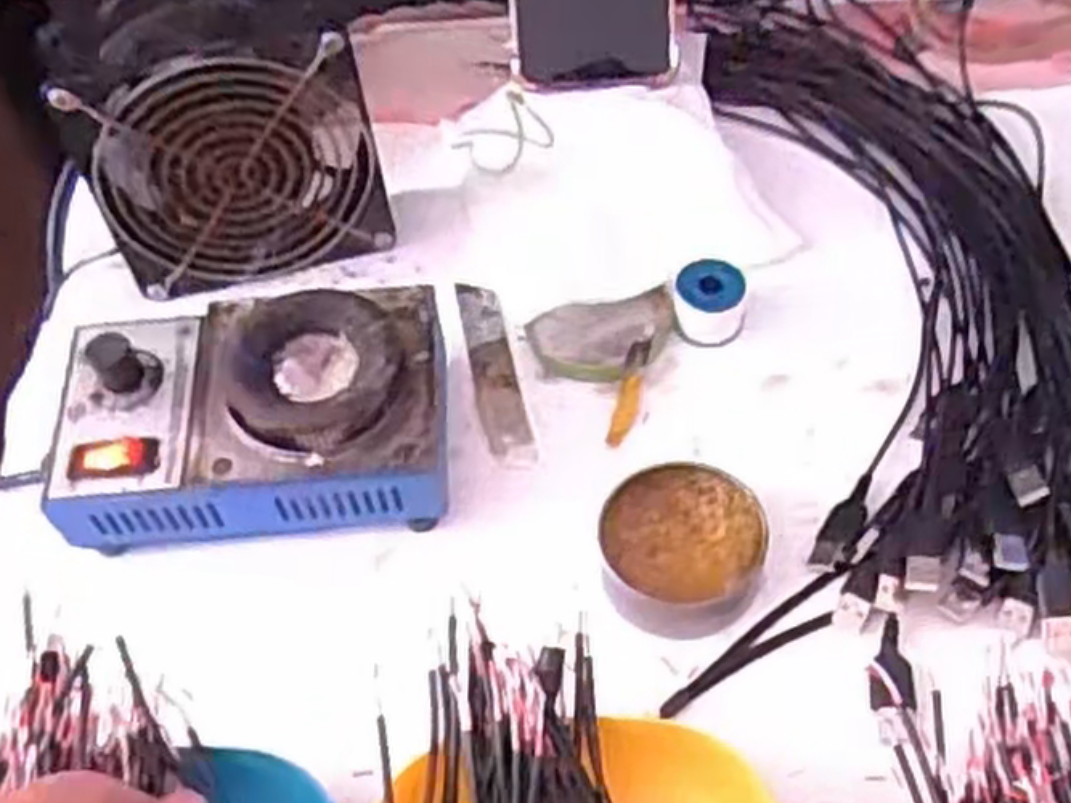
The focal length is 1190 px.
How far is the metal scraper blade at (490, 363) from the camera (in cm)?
52.1
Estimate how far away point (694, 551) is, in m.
0.446
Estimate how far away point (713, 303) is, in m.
0.510
